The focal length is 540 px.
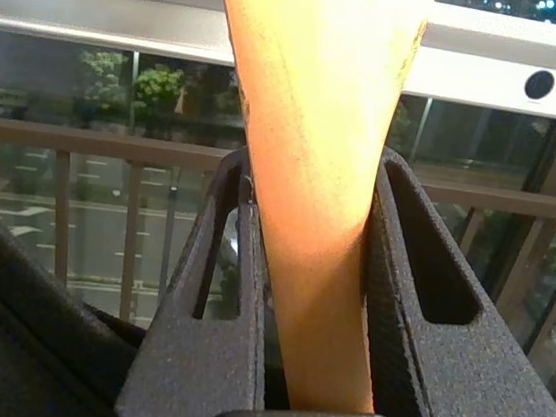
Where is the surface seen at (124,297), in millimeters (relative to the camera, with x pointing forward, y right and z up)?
(1129, -321, -184)

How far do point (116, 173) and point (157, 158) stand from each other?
0.336 ft

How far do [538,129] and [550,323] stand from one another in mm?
460

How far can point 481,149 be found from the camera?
3.545 ft

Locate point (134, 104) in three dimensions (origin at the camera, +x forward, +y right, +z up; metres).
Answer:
(0.963, -0.260, 0.190)

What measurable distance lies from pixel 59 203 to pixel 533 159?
0.940 meters

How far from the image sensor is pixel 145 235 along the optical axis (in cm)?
106.0

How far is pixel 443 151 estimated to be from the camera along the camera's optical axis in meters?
1.075

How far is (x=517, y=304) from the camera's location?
1205mm

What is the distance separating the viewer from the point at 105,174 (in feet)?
3.228

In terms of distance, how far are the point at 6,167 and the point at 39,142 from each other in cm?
10.4

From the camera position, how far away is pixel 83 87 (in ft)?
3.084

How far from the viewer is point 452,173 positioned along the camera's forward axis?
3.590 ft

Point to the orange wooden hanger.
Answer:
[326, 42]

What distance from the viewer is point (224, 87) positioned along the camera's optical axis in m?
0.959
